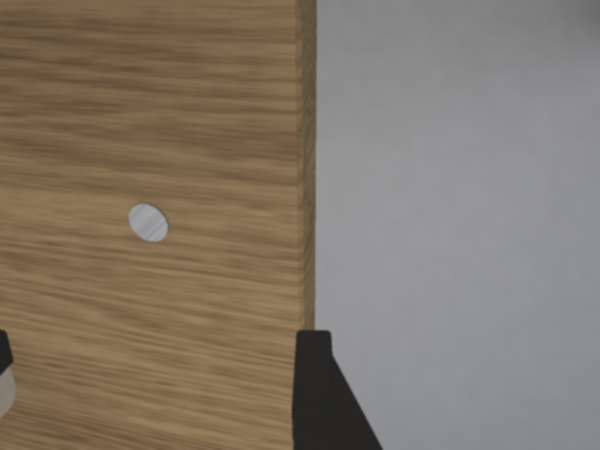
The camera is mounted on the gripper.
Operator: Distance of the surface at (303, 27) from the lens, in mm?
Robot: 173 mm
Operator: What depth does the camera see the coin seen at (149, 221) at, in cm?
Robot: 22.4 cm
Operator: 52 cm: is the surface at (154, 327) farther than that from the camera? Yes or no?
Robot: No
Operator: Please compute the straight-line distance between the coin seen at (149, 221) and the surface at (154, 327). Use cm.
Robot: 6.8 cm
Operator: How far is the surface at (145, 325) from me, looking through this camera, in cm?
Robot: 26.1 cm
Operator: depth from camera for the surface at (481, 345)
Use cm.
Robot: 125.7 cm
